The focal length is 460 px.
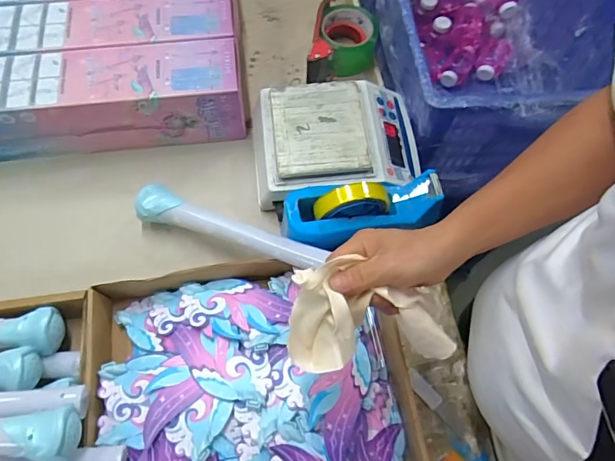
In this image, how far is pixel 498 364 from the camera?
40.2 cm

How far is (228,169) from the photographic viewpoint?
69.5 centimetres

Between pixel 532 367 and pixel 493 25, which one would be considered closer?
pixel 532 367

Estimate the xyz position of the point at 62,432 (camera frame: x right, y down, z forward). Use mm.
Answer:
(-232, 191, 424)

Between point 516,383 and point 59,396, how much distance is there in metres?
0.44

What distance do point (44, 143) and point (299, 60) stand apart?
0.42 m

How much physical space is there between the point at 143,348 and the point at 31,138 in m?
0.34

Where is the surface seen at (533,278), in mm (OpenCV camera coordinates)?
(182, 39, 379)

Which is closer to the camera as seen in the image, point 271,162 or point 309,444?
point 309,444

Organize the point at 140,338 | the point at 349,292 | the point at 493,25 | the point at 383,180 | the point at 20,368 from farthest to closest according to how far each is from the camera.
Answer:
1. the point at 493,25
2. the point at 383,180
3. the point at 140,338
4. the point at 20,368
5. the point at 349,292

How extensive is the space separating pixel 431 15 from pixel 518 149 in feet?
1.44

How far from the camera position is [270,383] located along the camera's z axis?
0.52 metres

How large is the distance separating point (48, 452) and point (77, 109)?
1.357ft

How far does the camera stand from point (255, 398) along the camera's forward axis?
1.673ft

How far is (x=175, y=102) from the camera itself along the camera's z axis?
60.6 cm

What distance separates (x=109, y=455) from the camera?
1.503 feet

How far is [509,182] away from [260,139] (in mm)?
364

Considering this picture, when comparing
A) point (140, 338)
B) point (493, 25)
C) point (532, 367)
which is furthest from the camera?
point (493, 25)

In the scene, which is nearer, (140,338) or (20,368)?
(20,368)

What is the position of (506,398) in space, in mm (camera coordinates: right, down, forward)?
(165, 139, 388)

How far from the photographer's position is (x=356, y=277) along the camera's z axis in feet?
1.32

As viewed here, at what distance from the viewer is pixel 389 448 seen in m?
0.52

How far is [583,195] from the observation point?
0.41 m
